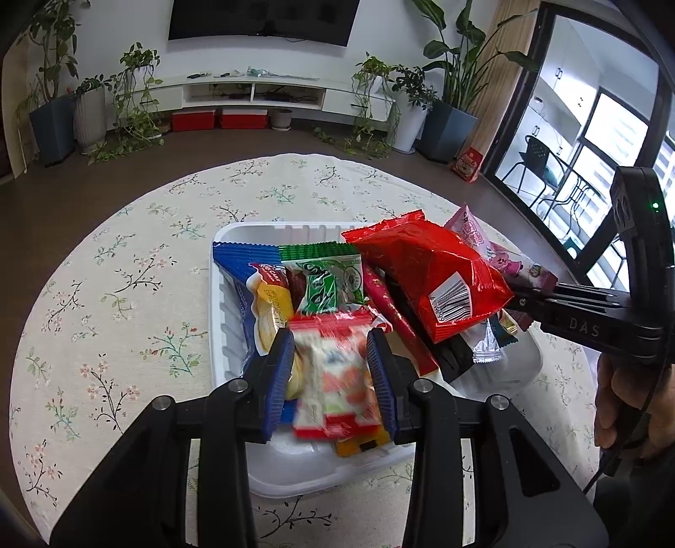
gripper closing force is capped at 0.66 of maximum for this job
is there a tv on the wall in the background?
yes, there's a dark tv up on the wall.
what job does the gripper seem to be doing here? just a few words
picking up snack packets
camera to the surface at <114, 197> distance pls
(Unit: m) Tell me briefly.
Roughly 0.93 m from the viewpoint.
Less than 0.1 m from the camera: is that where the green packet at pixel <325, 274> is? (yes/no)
No.
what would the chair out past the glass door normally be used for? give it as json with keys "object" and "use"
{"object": "chair", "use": "sitting on"}
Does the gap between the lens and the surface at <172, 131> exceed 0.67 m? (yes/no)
Yes.
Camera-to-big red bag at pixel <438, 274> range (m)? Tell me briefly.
Around 0.15 m.
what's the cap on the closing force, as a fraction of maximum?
the closing force is capped at 0.66 of maximum.
